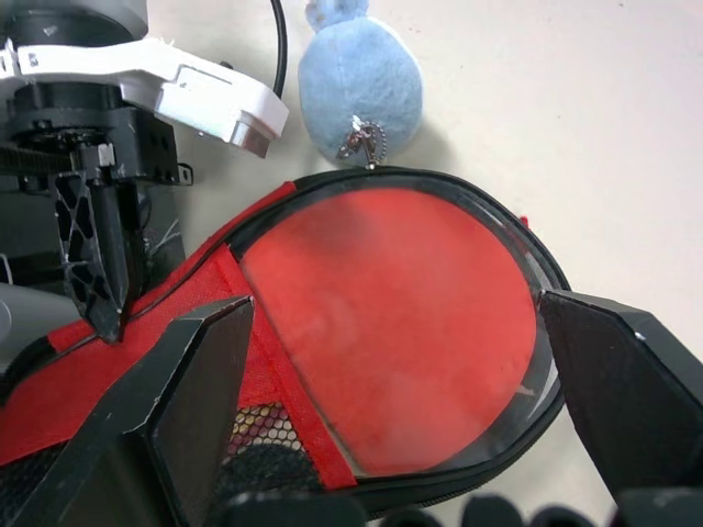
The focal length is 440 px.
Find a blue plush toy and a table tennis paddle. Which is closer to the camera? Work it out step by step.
Blue plush toy: at (360, 83), depth ≈ 23.9 cm
Table tennis paddle: at (391, 318), depth ≈ 21.6 cm
Comparison: 21.6 < 23.9
Closer to the camera: table tennis paddle
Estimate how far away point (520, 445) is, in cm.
18.6
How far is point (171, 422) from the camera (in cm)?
6.2
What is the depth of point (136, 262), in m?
0.190
